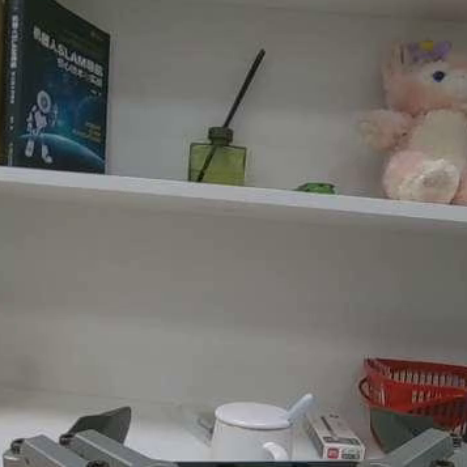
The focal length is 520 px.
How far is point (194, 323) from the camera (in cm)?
85.9
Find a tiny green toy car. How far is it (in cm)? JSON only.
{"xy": [315, 189], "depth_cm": 60.8}
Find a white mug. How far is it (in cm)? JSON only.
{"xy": [250, 429], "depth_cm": 50.9}
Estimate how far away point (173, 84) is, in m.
0.828
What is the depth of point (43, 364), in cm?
87.7
